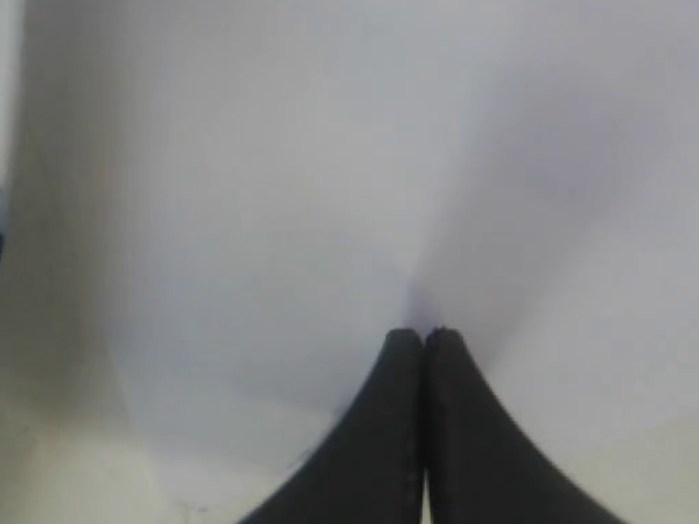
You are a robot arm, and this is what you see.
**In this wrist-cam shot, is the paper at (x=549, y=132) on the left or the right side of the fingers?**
right

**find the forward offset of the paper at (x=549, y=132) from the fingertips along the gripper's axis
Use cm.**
2.1

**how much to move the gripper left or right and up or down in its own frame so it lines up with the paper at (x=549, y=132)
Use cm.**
right 2.4 / up 4.0

